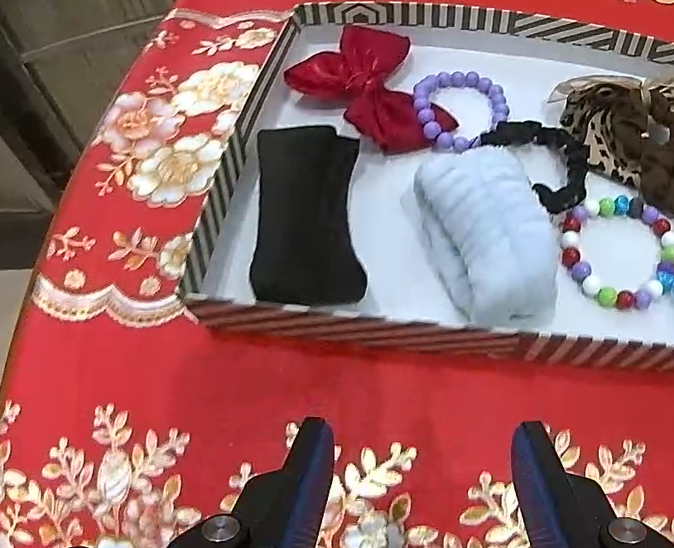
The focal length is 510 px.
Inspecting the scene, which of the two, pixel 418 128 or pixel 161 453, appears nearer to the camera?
pixel 161 453

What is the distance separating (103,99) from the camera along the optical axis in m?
1.02

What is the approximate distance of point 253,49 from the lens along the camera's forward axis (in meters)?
0.36

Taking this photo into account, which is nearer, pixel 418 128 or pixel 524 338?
pixel 524 338

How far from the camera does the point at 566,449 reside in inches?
7.59

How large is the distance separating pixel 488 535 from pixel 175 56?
0.38m

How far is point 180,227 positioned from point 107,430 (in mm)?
117

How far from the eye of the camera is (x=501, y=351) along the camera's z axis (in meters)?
0.20

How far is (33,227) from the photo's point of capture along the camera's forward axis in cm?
134.7

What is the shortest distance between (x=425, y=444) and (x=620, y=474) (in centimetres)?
8.8

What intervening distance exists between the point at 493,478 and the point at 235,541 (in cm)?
14.9

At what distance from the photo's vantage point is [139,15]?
32.51 inches

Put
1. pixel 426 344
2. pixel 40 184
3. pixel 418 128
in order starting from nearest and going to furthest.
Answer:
1. pixel 426 344
2. pixel 418 128
3. pixel 40 184

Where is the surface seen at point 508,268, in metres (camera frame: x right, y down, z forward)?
(0.070, -0.003, 0.200)

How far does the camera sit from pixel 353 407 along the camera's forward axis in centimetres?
21.7

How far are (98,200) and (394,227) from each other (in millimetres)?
183

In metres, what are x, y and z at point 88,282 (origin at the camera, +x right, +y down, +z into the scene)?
(-0.143, 0.002, 0.268)

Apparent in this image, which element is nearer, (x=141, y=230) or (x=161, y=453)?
(x=161, y=453)

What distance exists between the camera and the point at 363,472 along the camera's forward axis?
20.3 centimetres

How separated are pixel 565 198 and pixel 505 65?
126mm

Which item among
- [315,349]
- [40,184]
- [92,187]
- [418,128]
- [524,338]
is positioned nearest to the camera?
[524,338]

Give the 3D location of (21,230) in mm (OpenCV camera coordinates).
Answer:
(-976, -147, 1352)

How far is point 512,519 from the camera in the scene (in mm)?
183
